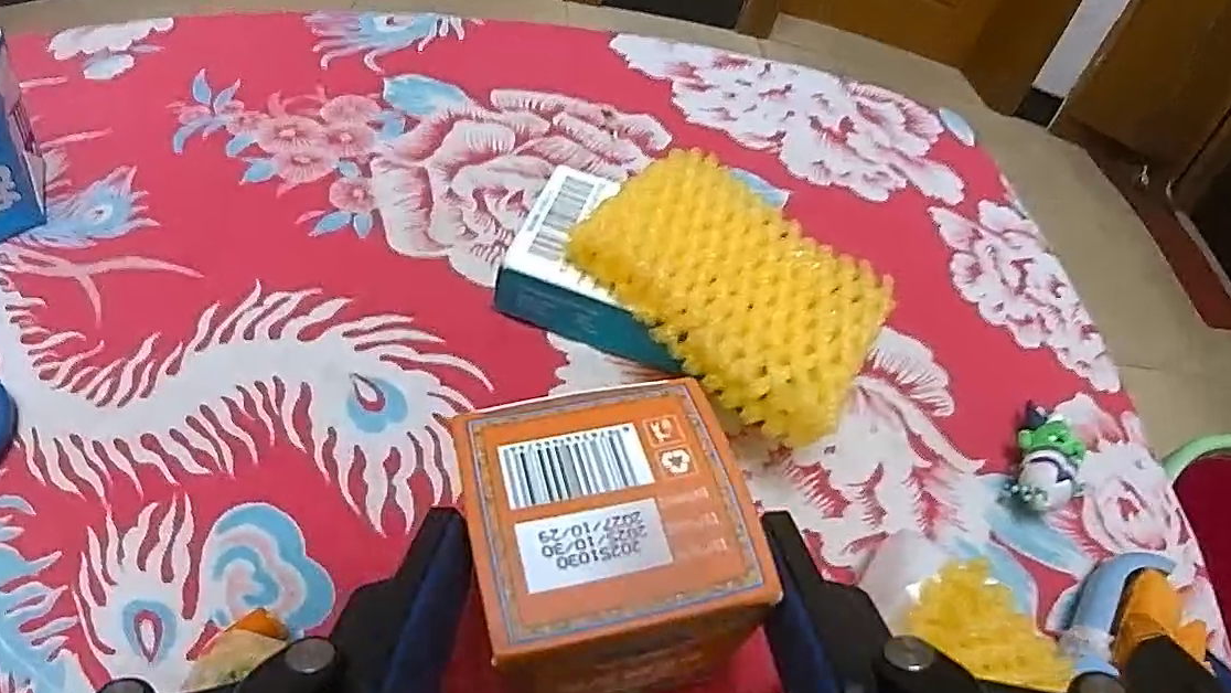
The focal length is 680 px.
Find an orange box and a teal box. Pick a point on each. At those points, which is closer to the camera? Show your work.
Orange box: at (613, 504), depth ≈ 10.4 cm
Teal box: at (558, 284), depth ≈ 17.7 cm
Comparison: 10.4 < 17.7
Closer to the camera: orange box
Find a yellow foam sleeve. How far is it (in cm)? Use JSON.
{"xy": [724, 295], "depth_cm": 16.8}
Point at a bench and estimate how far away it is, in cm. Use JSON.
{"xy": [238, 173], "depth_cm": 20.3}
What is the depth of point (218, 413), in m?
0.153
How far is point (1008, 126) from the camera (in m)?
1.752
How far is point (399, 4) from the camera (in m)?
1.349
